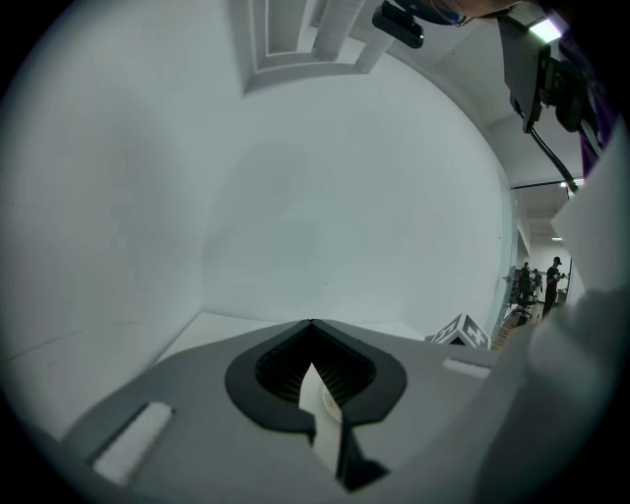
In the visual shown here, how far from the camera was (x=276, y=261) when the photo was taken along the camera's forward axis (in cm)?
46.8

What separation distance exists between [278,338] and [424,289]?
77.8 cm

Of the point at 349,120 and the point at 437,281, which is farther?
the point at 437,281

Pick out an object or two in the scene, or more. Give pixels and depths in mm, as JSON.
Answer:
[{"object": "point", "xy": [312, 385], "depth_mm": 246}]

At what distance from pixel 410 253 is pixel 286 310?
55.4cm

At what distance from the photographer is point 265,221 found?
0.45 meters

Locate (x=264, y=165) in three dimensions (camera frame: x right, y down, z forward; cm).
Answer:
(-16.9, -28.3, 44.2)

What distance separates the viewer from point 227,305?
1.451 ft

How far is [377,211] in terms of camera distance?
1.744 ft

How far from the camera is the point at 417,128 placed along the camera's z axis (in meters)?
0.57

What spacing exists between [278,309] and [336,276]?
0.758 ft

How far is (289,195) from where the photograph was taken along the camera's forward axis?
1.526 ft

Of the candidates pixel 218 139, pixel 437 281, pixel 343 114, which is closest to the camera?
pixel 218 139

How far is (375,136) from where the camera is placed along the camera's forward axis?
1.705 feet

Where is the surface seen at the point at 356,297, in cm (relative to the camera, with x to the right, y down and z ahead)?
(15.7, 17.8, 53.3)

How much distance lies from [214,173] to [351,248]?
541 mm

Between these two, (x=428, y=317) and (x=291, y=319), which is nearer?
(x=291, y=319)

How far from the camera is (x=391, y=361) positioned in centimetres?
5.4
